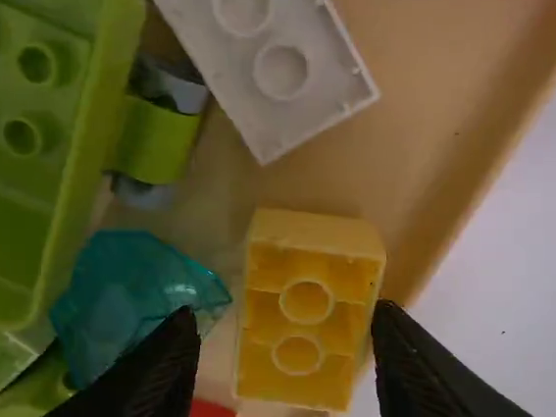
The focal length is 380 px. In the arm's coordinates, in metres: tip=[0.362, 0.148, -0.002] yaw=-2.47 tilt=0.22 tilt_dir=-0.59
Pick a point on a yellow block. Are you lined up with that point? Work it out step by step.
Yellow block: pixel (307, 330)
Where the gripper would land: (286, 324)
Gap right in the image ~ 0.005 m
Gap up in the image ~ 0.000 m
Image right, in the arm's axes = (cos(yaw), sin(yaw)) = (cos(-2.47), sin(-2.47)) = (-0.783, -0.622)
Image up, in the arm's axes = (-sin(yaw), cos(yaw)) = (0.622, -0.783)
Move = gap right * image right + gap up * image up = 0.005 * (-0.783, -0.622) + 0.000 * (0.622, -0.783) = (-0.004, -0.003) m
Goal = tip + move = (0.362, 0.148) + (-0.004, -0.003) = (0.358, 0.145) m
Length of the move = sqrt((-0.004)**2 + (-0.003)**2) = 0.005 m
Lined up (within 0.02 m)? 0.005 < 0.02, so yes
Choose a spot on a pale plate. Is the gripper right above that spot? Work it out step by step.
Pale plate: pixel (256, 34)
Where the gripper would land: (286, 324)
Gap right in the image ~ -0.006 m
Gap up in the image ~ 0.068 m
Image right, in the arm's axes = (cos(yaw), sin(yaw)) = (cos(-2.47), sin(-2.47)) = (-0.783, -0.622)
Image up, in the arm's axes = (-sin(yaw), cos(yaw)) = (0.622, -0.783)
Move = gap right * image right + gap up * image up = -0.006 * (-0.783, -0.622) + 0.068 * (0.622, -0.783) = (0.047, -0.050) m
Goal = tip + move = (0.362, 0.148) + (0.047, -0.050) = (0.409, 0.098) m
Length of the move = sqrt(0.047**2 + (-0.050)**2) = 0.069 m
Lined up (within 0.02 m)? 0.069 >= 0.02, so no
